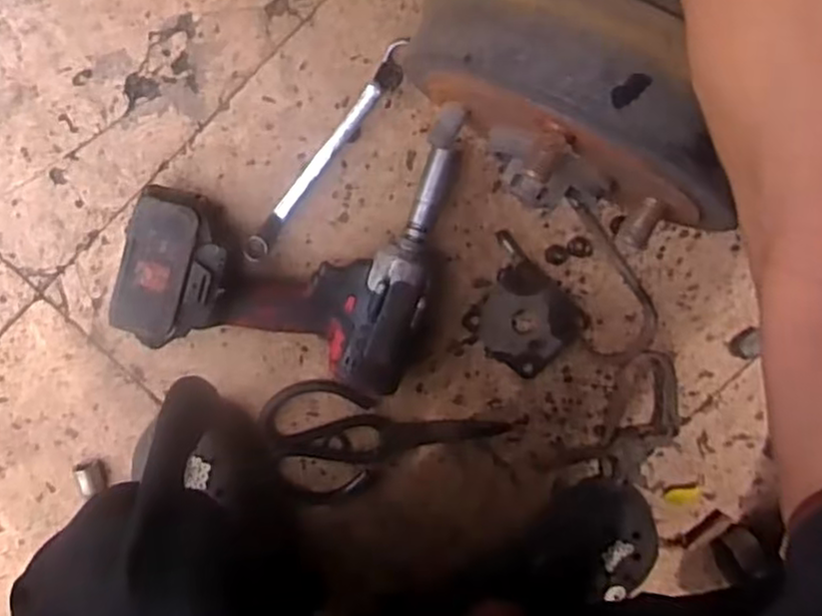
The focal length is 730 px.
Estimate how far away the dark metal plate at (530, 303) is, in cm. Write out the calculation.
Opposite edges: (496, 233), (583, 323)
Actual span across the view ≈ 11.0 cm
Span in the image = √((583 − 496)² + (323 − 233)²) = 125 px
Depth = focal length × actual span / span in the image = 730 × 11.0 / 125 = 64.2 cm
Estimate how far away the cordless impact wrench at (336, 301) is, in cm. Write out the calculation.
Opposite edges: (130, 217), (430, 284)
Actual span across the view ≈ 24.9 cm
Span in the image = √((430 − 130)² + (284 − 217)²) = 307 px
Depth = focal length × actual span / span in the image = 730 × 24.9 / 307 = 59.2 cm
